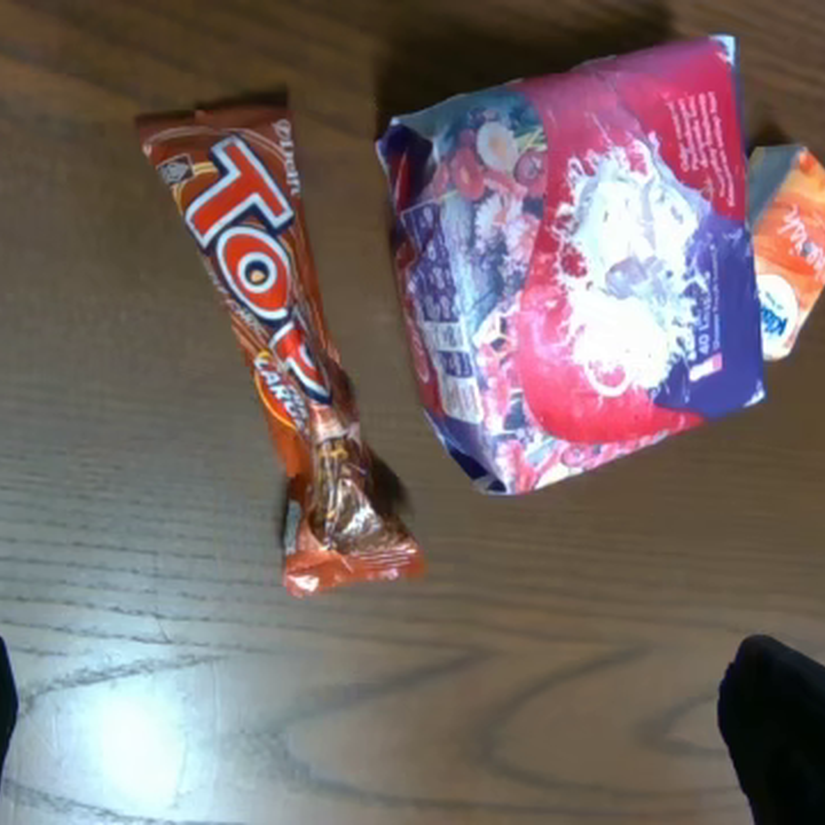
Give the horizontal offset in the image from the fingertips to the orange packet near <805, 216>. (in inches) Right by 6.9 inches
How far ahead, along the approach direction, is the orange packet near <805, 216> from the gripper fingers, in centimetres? 23.1 centimetres
